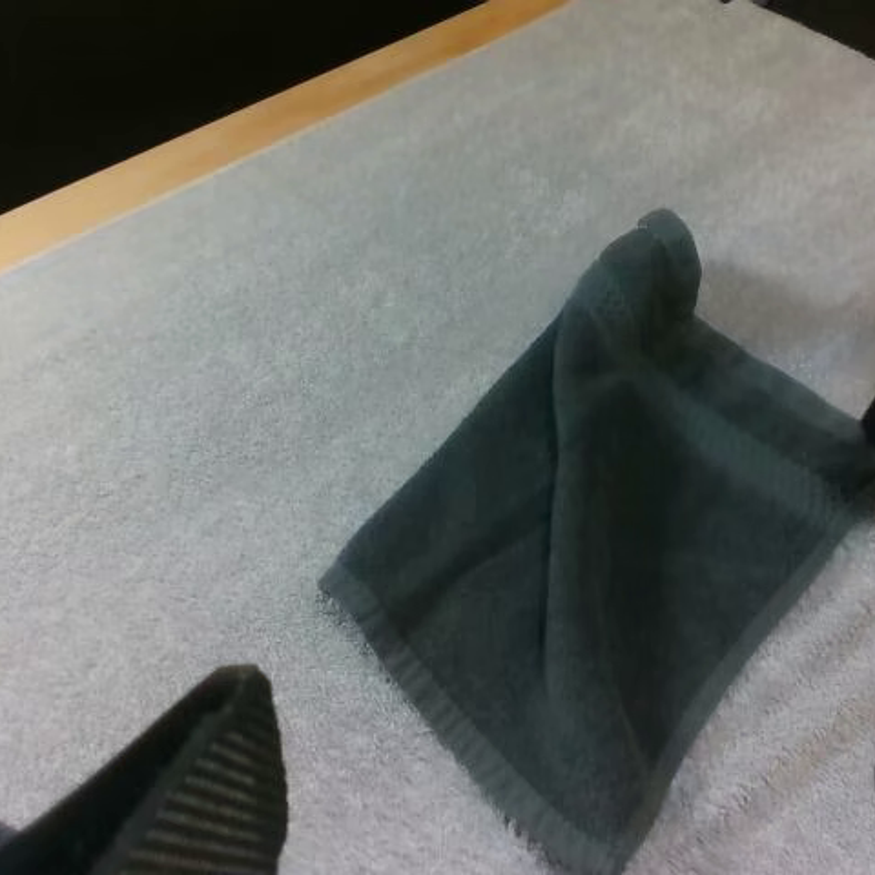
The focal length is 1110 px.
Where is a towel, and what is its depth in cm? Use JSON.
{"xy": [567, 587], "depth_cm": 47.1}
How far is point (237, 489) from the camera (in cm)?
52.1
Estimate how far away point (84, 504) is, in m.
0.52
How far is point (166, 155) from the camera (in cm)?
70.0
